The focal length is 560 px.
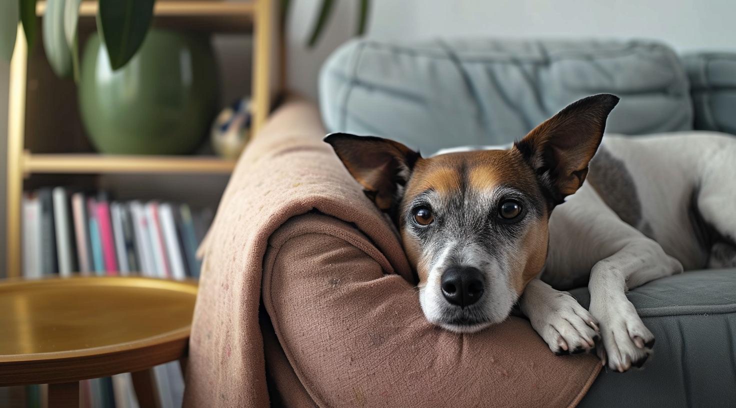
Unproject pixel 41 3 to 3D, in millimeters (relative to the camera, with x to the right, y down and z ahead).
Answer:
(-1182, -725, 2031)

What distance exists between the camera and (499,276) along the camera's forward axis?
3.30 ft

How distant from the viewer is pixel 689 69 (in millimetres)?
2045

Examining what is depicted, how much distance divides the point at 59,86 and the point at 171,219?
2.66ft

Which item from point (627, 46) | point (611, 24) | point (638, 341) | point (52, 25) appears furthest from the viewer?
point (611, 24)

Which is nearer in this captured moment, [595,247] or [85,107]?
[595,247]

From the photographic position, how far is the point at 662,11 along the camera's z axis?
2.43 m

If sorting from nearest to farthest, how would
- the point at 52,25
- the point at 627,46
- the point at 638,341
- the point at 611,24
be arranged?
the point at 638,341 → the point at 52,25 → the point at 627,46 → the point at 611,24

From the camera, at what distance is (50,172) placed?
2180 mm

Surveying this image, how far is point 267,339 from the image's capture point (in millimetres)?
979

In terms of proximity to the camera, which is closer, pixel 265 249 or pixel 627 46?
pixel 265 249

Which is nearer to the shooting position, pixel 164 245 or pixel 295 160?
pixel 295 160

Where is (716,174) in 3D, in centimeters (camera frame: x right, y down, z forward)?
(98, -8, 158)

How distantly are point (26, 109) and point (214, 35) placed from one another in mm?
863

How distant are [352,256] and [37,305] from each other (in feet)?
2.89

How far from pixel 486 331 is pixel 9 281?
4.26ft

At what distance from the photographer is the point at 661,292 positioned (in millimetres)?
1043

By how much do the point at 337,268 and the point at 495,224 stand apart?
0.34 meters

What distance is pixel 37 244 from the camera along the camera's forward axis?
2002mm

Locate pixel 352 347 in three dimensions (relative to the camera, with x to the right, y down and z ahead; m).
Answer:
(-0.02, 0.23, 0.89)

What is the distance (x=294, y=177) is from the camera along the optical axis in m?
1.15

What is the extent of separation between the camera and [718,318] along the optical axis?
961 millimetres

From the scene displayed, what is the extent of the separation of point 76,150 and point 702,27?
9.21 ft
